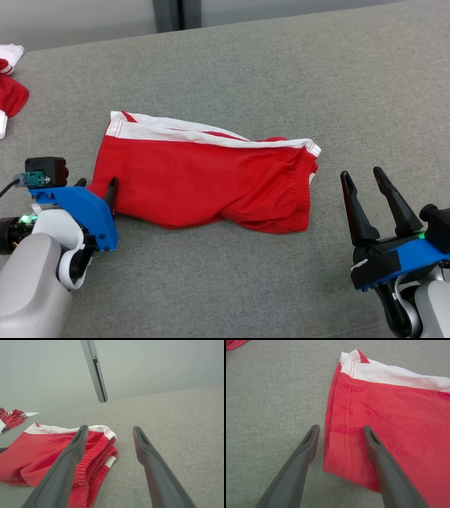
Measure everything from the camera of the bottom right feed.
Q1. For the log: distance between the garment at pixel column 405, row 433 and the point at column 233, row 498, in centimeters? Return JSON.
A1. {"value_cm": 16.7}

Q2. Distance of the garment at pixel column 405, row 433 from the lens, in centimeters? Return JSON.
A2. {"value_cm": 12.1}

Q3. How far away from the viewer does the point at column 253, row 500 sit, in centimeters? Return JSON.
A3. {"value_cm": 9.1}

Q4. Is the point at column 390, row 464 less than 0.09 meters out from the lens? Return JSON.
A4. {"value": true}

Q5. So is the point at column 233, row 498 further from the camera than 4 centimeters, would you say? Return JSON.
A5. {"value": true}

